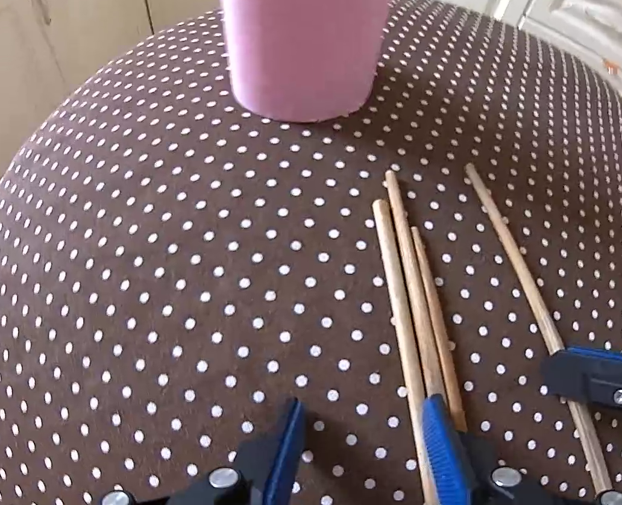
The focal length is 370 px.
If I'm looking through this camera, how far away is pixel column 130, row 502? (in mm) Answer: Roughly 63 millimetres.
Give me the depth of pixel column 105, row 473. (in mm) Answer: Roughly 111 millimetres.
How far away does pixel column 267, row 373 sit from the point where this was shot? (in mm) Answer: Roughly 132 millimetres.
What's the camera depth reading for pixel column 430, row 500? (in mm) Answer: Roughly 108 millimetres.
